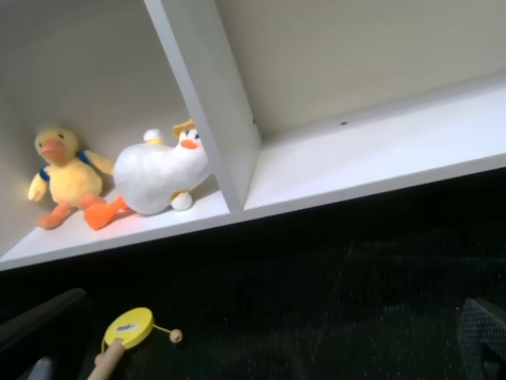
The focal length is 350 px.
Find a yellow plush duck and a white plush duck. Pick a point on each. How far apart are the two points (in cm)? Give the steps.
Yellow plush duck: at (72, 177), depth ≈ 44.6 cm
White plush duck: at (160, 170), depth ≈ 34.2 cm
Offset in the image plane ≈ 14.4 cm
Depth offset = 44.6 - 34.2 = 10.4 cm
Distance = √(offset in the image plane² + depth offset²) = √(14.4² + 10.4²) = 17.8 cm
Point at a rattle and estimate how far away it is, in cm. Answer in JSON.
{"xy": [130, 327], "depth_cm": 35.1}
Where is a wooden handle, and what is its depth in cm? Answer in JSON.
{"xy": [109, 360], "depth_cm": 31.4}
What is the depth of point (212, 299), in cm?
36.4
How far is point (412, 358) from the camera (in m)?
0.24
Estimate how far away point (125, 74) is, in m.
0.44
